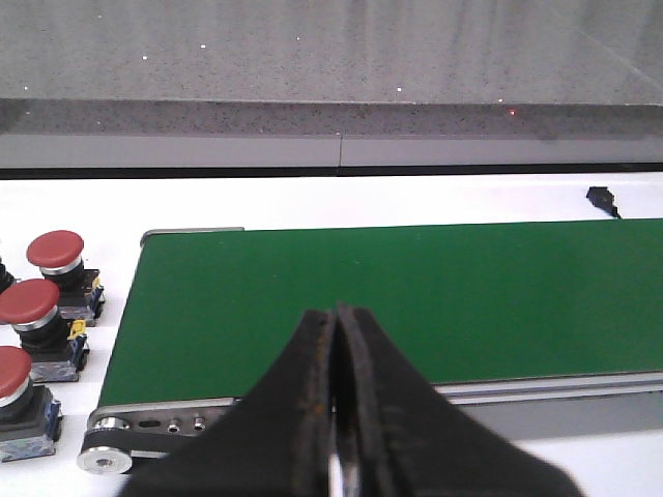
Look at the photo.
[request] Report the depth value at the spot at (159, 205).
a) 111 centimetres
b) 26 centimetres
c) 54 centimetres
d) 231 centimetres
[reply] c
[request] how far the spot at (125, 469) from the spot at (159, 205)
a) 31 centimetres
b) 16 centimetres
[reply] a
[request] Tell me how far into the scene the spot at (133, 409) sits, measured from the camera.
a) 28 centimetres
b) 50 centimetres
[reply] a
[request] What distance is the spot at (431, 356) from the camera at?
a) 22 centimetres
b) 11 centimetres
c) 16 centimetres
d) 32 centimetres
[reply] d
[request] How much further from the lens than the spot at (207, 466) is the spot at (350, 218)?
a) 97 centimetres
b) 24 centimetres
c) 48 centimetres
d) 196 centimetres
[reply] c
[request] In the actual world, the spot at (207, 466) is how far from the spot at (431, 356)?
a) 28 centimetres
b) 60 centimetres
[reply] a
